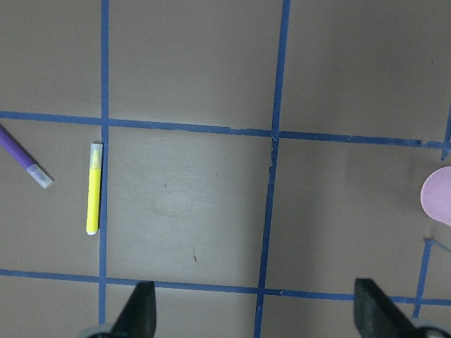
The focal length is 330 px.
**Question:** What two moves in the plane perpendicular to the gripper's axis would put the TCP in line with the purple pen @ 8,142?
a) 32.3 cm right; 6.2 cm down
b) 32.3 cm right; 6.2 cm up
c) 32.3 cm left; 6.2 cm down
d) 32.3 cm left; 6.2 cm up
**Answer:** d) 32.3 cm left; 6.2 cm up

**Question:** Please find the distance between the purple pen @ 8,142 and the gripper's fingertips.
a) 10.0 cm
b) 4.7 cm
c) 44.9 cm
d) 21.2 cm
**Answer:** c) 44.9 cm

